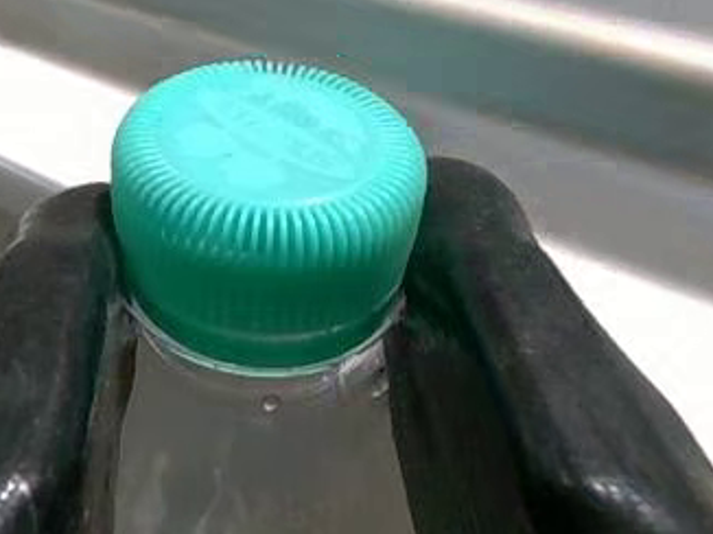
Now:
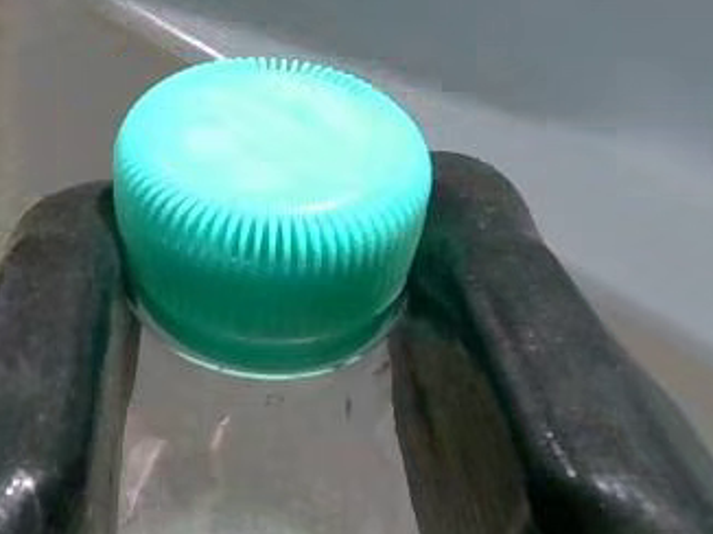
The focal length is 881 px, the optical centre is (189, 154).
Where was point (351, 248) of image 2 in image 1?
moved
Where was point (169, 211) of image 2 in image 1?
moved
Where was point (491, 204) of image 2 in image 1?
on the gripper
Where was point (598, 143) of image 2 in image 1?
out of view
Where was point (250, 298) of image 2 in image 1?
moved
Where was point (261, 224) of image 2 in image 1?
moved
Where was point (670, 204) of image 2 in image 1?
out of view
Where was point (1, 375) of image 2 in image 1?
on the gripper
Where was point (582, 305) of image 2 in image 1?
on the gripper
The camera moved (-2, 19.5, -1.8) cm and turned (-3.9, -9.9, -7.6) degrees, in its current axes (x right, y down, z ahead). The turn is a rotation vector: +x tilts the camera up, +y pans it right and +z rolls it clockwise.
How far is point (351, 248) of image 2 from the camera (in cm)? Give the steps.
Same point in image 1: it moved, so can't triangulate
Estimated depth ≈ 7.2 cm
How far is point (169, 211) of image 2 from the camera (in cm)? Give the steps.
Same point in image 1: it moved, so can't triangulate
Estimated depth ≈ 7.5 cm
